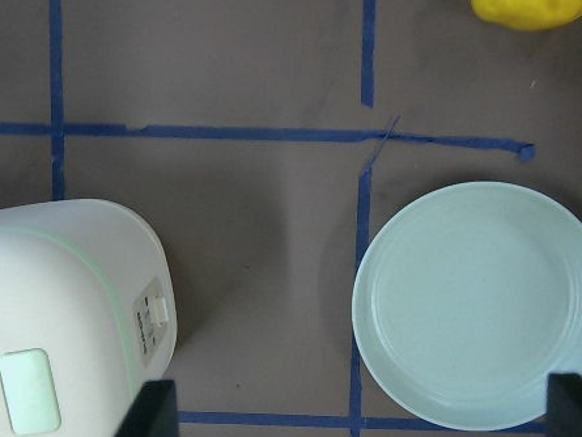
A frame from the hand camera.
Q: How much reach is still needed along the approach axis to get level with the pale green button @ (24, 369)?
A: Close to 146 mm.
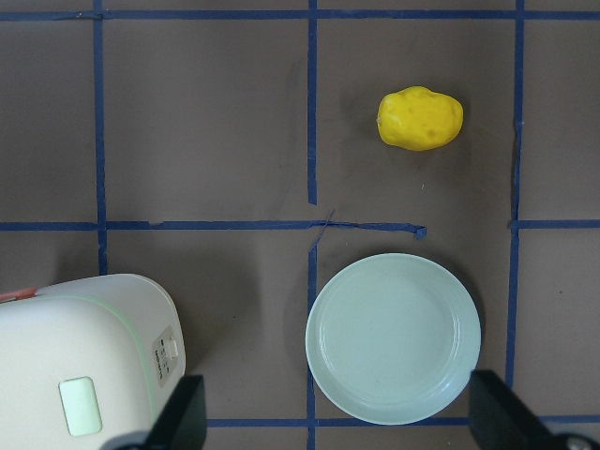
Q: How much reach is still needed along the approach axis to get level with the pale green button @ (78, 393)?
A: Close to 164 mm.
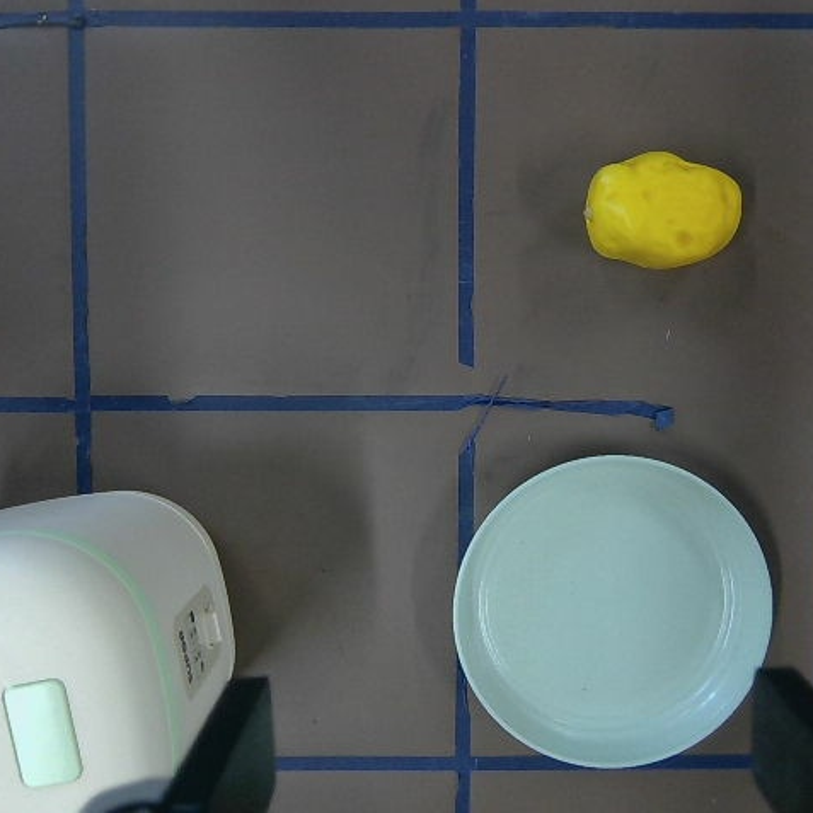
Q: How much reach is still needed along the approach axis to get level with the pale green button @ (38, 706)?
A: Close to 163 mm.
